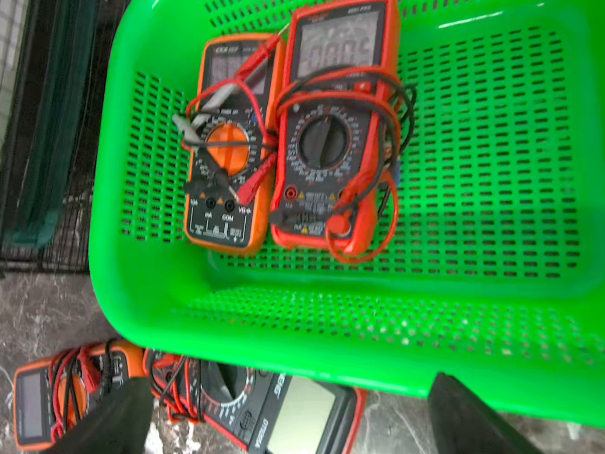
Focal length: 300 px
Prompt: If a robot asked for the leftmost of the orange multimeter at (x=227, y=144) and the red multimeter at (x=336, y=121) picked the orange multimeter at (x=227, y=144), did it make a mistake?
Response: no

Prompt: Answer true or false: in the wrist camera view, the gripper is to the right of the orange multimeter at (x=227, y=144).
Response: true

